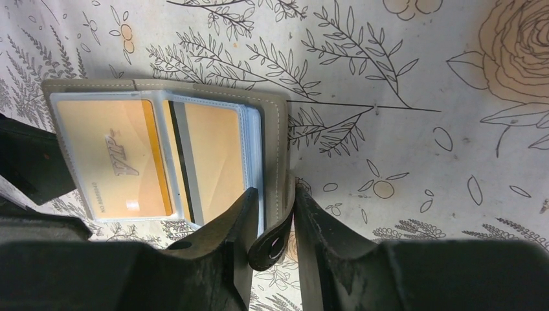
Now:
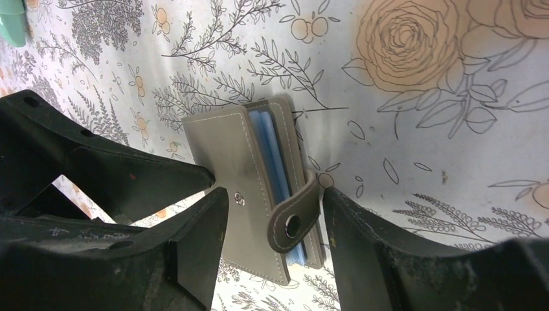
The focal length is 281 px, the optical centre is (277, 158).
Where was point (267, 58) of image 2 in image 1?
[335, 31]
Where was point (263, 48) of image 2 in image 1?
[332, 16]
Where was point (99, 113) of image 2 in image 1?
[59, 64]
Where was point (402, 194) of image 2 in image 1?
[481, 216]
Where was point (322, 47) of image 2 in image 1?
[425, 29]
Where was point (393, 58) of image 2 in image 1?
[527, 59]
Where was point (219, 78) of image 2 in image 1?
[255, 45]
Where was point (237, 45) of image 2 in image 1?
[292, 5]
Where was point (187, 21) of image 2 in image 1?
out of view
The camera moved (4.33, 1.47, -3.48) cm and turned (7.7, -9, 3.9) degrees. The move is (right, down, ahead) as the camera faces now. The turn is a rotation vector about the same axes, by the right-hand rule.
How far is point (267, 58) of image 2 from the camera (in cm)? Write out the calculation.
In image 1: (335, 31)
Lens distortion: small
Without the rotation = (335, 31) rotated by (-7.7, 9, -3.9) degrees = (371, 65)
Shift in x = 371 - 267 = 104 px
Pixels from centre = 371 - 277 = 94 px
Depth = (focal length × move right - pixels from centre × move ahead) / shift = (281 × 4.33 - 94 × (-3.48)) / 104 = (1216.73 - (-327.12)) / 104 = 1543.85 / 104 = 14.8 cm
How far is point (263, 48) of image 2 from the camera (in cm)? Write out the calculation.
In image 1: (332, 16)
Lens distortion: small
Without the rotation = (332, 16) rotated by (-7.7, 9, -3.9) degrees = (366, 51)
Shift in x = 366 - 263 = 103 px
Pixels from centre = 366 - 277 = 89 px
Depth = (focal length × move right - pixels from centre × move ahead) / shift = (281 × 4.33 - 89 × (-3.48)) / 103 = (1216.73 - (-309.72)) / 103 = 1526.45 / 103 = 14.8 cm
